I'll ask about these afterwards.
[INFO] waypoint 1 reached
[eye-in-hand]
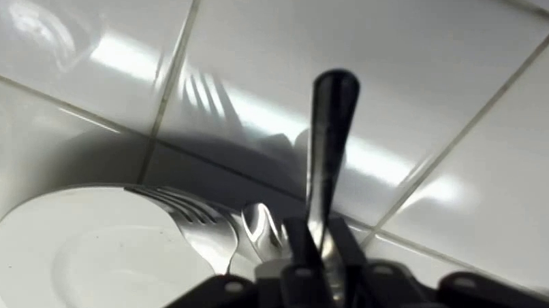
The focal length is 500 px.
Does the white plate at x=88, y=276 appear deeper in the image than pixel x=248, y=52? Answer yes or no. Yes
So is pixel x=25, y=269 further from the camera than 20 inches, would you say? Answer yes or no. No
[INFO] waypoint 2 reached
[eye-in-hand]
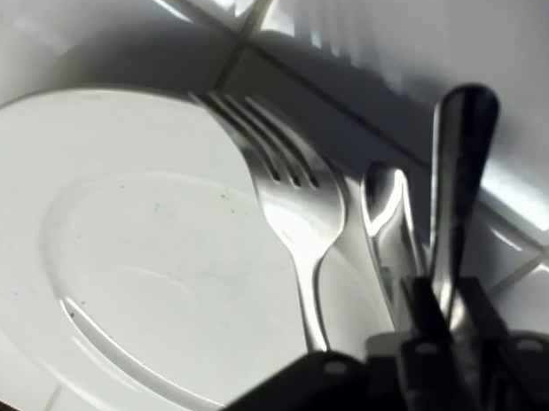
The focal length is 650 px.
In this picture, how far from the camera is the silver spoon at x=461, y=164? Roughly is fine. Looks like 6 inches.
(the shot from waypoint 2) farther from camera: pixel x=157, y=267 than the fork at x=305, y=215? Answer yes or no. Yes
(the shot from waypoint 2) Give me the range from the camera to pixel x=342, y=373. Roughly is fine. Estimated at 5 inches.
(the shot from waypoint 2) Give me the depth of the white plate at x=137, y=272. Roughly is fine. I'd say 10 inches.
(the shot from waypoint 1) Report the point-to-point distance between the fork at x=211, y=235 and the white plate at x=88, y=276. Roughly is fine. Best guess: 4 inches.
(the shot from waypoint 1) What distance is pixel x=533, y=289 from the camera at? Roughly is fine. About 10 inches.
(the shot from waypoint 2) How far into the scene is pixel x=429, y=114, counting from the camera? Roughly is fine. Looks like 7 inches.
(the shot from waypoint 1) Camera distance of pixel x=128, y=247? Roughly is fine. About 10 inches from the camera.
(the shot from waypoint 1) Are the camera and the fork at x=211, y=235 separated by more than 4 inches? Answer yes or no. Yes
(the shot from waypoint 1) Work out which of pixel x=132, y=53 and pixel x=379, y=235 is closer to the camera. Pixel x=132, y=53.
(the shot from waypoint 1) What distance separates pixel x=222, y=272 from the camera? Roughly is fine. It's about 9 inches away.
